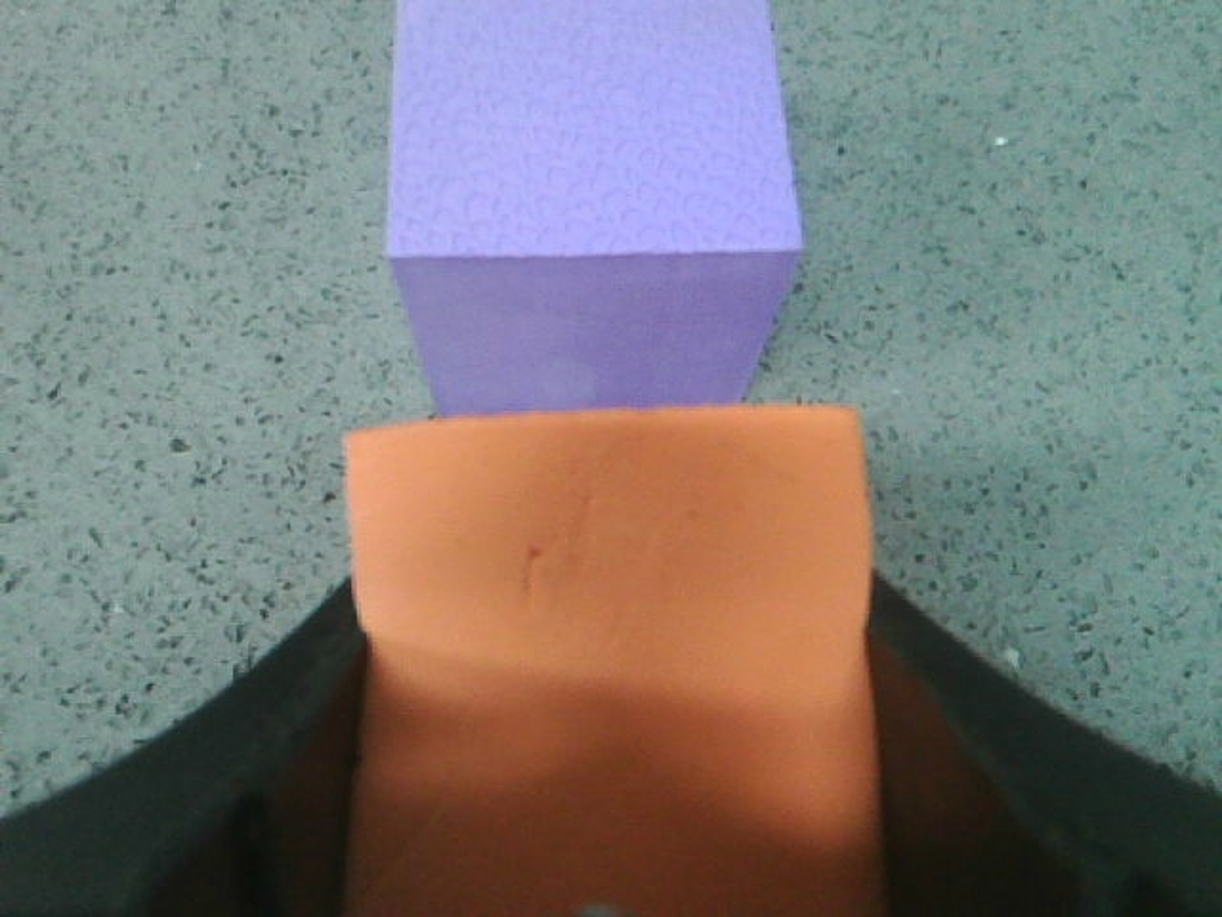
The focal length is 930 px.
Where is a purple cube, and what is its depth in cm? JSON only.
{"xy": [596, 228], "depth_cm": 13.5}
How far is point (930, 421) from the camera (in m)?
0.19
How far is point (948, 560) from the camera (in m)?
0.18
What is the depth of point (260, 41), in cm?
22.4
